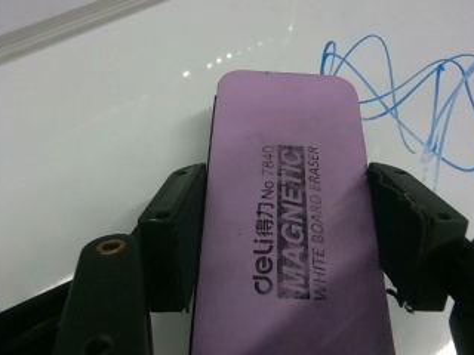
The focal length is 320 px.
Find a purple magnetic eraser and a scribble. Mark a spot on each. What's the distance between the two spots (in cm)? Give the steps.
Purple magnetic eraser: pixel (292, 299), depth: about 7.6 cm
Scribble: pixel (464, 64), depth: about 16.4 cm
Offset across the image: about 13.2 cm
Depth offset = 16.4 - 7.6 = 8.8 cm
Distance = sqrt(offset across the image^2 + depth offset^2) = sqrt(13.2^2 + 8.8^2) = 15.9 cm
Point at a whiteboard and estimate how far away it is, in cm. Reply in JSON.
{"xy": [74, 124], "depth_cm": 13.7}
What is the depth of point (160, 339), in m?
0.104
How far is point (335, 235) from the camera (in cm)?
8.2
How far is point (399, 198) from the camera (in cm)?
7.5
